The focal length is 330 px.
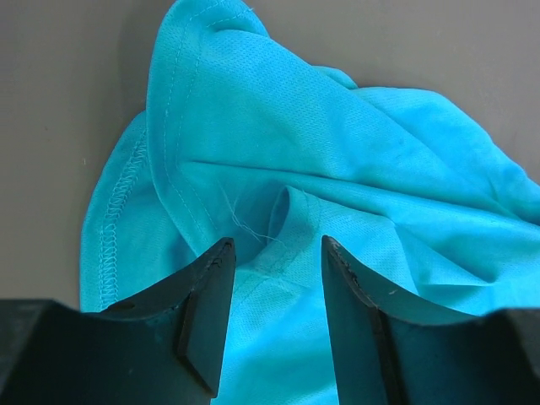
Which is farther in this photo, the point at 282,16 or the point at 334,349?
the point at 282,16

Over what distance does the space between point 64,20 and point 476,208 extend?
0.848ft

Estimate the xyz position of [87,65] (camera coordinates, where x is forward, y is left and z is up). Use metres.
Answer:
(0.151, 0.087, 0.064)

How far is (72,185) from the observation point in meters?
0.157

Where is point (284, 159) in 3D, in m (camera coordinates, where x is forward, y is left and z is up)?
(0.176, -0.006, 0.023)

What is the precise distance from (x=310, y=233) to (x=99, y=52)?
5.21 inches

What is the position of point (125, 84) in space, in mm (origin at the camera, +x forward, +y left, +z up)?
(157, 72, 57)

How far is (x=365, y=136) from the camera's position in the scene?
18.2 cm

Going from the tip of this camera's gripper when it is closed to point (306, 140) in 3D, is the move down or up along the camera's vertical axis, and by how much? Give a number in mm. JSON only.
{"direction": "up", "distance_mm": 52}

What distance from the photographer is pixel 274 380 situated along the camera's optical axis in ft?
0.626

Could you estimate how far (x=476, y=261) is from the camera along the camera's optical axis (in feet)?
0.662

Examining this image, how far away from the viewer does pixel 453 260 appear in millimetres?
205

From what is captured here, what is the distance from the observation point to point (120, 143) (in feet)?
0.520

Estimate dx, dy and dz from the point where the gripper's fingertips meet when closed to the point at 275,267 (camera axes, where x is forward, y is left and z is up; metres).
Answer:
(0.017, 0.000, -0.013)

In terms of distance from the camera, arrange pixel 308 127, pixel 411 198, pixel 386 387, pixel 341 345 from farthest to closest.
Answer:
pixel 411 198 > pixel 308 127 > pixel 341 345 > pixel 386 387

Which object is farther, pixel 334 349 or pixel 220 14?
pixel 220 14

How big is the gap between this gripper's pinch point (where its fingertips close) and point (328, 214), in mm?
38

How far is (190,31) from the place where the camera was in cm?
13.7

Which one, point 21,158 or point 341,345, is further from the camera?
point 21,158

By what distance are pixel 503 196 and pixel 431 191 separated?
0.068m

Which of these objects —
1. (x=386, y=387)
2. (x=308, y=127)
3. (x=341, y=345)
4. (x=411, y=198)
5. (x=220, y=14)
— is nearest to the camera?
(x=386, y=387)

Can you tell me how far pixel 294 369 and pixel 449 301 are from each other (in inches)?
4.19

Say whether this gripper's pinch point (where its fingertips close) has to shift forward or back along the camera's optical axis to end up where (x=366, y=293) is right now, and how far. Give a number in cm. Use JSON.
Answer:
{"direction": "back", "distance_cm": 6.5}

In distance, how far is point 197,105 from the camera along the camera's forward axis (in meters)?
0.151

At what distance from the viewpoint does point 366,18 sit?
191mm

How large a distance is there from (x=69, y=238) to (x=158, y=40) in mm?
103

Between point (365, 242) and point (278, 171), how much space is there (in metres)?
0.063
